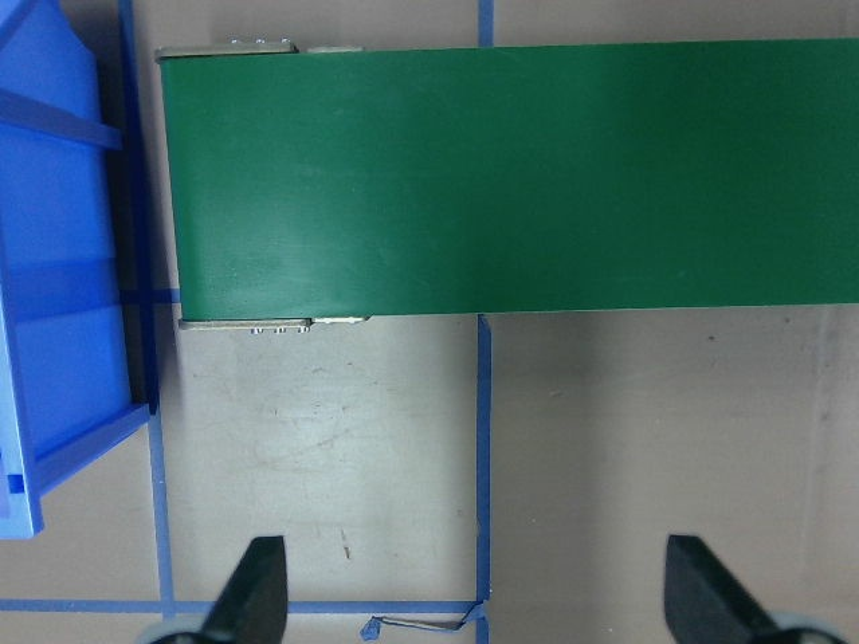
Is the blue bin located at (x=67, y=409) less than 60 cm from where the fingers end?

yes

